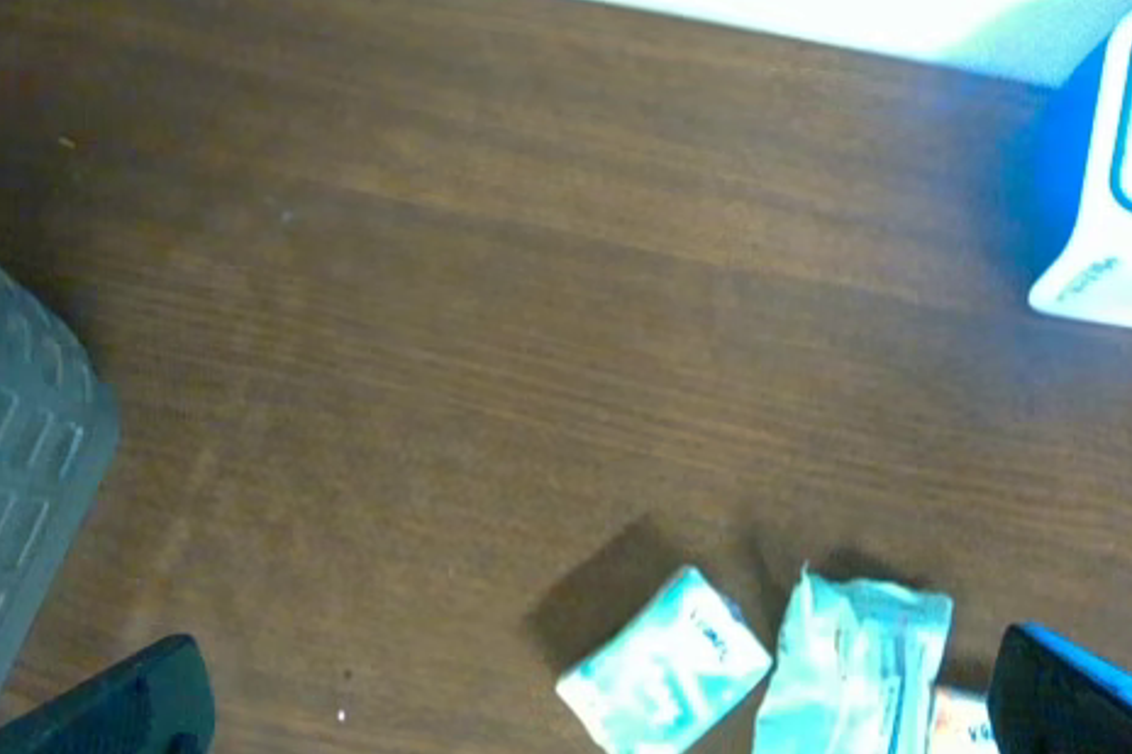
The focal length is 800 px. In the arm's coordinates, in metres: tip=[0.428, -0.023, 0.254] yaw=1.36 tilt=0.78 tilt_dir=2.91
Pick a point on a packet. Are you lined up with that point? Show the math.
Packet: at (667, 677)
Spot straight below the gripper: (587, 667)
Offset right in the picture: about 0.032 m
Offset up in the picture: about -0.003 m
Picture right, in the arm's axes = (cos(yaw), sin(yaw)) = (cos(1.36), sin(1.36)) = (0.209, 0.978)
Picture up, in the arm's axes = (-sin(yaw), cos(yaw)) = (-0.978, 0.209)
Move = offset right * picture right + offset up * picture up = 0.032 * (0.209, 0.978) + (-0.003) * (-0.978, 0.209) = (0.010, 0.031) m
Goal = tip + move = (0.428, -0.023) + (0.010, 0.031) = (0.438, 0.008) m
Length of the move = sqrt(0.010^2 + 0.031^2) = 0.033 m
Lined up (within 0.02 m)? 0.033 >= 0.02, so no
